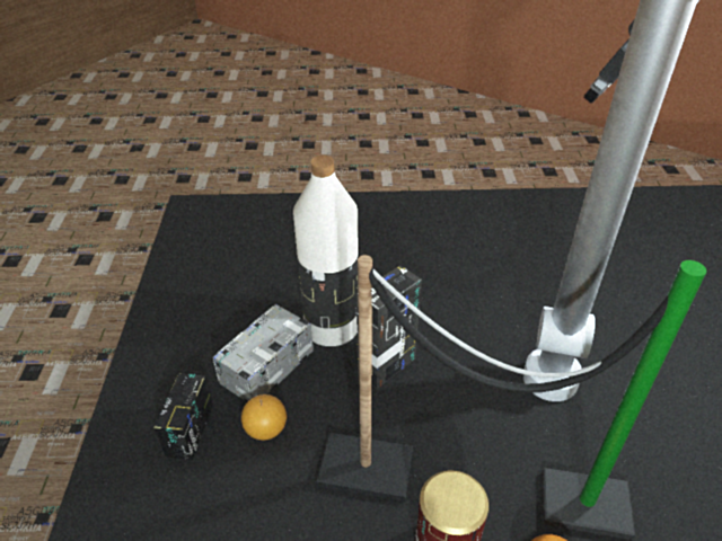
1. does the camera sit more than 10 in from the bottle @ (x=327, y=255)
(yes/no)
yes
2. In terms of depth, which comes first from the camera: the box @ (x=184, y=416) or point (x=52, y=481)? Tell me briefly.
Pretty sure it's the box @ (x=184, y=416).
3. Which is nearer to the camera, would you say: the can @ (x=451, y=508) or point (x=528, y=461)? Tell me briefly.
It looks like the can @ (x=451, y=508) is nearer.
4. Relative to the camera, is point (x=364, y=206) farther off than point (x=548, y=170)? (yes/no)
no
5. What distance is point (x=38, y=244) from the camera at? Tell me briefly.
96.2 in or so.
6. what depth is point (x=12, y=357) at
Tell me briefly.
79.3 in, roughly.
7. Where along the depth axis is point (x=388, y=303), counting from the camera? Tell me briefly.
Its depth is about 24.3 in.
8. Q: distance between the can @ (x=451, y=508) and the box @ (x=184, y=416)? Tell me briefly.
They're about 14.2 in apart.
